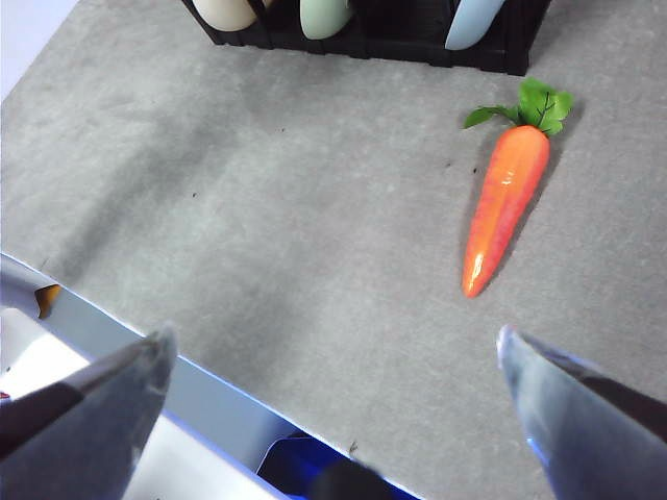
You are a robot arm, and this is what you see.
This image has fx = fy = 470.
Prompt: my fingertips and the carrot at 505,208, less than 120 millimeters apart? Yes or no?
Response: No.

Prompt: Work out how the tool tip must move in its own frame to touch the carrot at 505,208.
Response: Right 125 millimeters, down 29 millimeters, forward 229 millimeters.

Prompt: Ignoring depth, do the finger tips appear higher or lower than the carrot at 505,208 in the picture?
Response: Lower.

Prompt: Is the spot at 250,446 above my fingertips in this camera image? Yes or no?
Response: No.

